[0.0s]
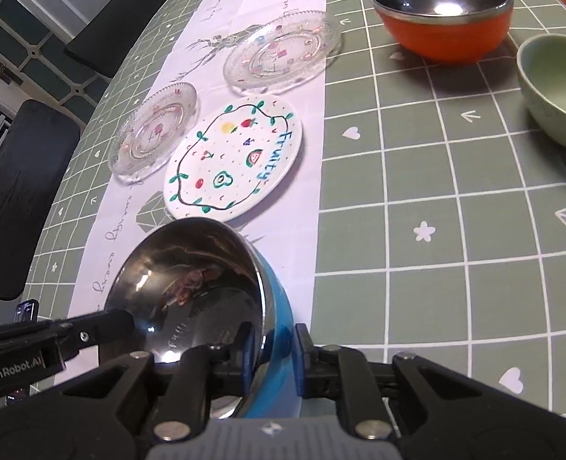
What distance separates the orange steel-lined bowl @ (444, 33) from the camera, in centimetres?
20.9 cm

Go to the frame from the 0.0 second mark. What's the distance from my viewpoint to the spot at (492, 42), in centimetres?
21.1 cm

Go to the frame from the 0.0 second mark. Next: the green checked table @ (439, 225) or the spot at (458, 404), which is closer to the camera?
the spot at (458, 404)

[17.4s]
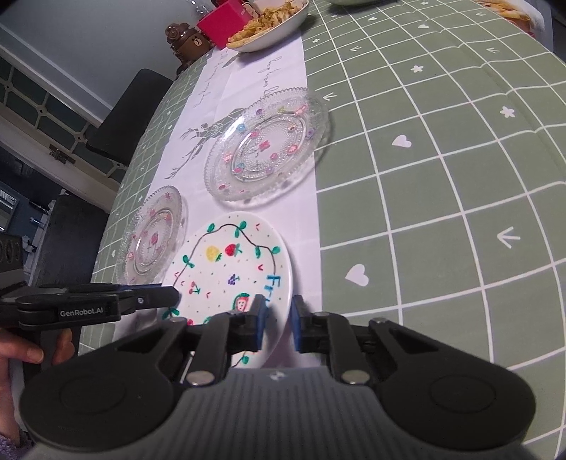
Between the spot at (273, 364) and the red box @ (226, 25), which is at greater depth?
the red box @ (226, 25)

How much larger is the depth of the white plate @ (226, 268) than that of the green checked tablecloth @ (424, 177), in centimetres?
6.0 cm

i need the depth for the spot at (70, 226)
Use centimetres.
51.1 cm

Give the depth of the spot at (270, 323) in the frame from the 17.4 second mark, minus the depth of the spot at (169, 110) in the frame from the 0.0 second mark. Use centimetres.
-26.4 cm

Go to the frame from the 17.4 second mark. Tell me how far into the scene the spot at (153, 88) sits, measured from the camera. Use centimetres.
73.7 cm

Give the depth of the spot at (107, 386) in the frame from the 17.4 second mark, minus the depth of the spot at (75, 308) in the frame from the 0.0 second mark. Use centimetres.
-29.1 cm

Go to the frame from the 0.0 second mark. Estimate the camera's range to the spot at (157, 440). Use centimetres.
5.1 cm

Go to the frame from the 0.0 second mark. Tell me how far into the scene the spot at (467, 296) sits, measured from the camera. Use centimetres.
18.0 cm

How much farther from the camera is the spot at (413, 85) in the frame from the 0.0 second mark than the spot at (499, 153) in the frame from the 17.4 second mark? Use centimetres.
14.1 cm

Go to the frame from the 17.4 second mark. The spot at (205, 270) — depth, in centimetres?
23.3 cm

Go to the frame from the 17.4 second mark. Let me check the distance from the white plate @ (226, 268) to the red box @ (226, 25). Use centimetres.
71.7 cm

